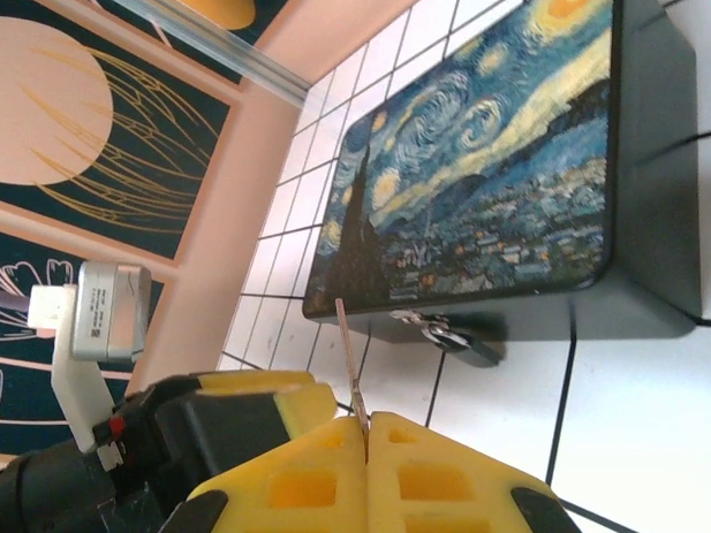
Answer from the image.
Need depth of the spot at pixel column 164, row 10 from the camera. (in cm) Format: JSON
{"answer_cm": 77}
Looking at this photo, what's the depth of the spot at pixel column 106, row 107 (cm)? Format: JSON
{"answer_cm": 74}
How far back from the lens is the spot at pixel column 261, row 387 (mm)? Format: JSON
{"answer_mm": 208}
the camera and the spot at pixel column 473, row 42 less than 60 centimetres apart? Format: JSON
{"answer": true}
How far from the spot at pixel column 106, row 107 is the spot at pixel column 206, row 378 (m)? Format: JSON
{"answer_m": 0.68}
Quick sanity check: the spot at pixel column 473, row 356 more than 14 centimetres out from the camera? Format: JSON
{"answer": true}
